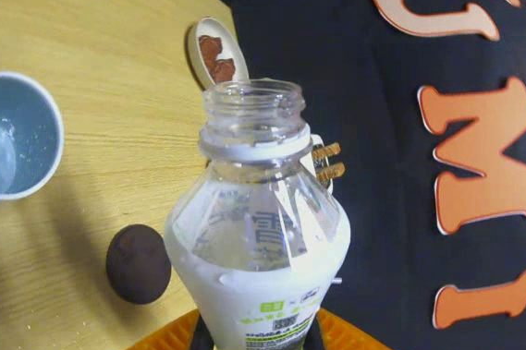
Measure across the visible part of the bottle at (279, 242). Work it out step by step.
Real size: about 5.4 cm
Edge pixels: (172, 211), (343, 261)
Size in the image = sqrt((343 - 172)^2 + (261 - 211)^2) = 178 px
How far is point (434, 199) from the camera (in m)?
0.578
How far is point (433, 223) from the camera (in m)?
0.582
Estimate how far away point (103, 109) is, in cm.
32.1
